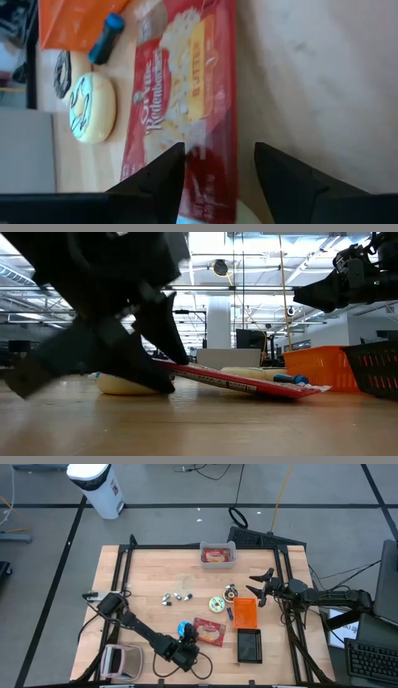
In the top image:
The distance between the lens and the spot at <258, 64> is 12 cm.
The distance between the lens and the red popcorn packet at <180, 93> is 12 cm.
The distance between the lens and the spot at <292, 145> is 10 cm.
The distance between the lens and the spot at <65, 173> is 34 cm.
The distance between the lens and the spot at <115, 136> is 23 cm.
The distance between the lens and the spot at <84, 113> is 22 cm.
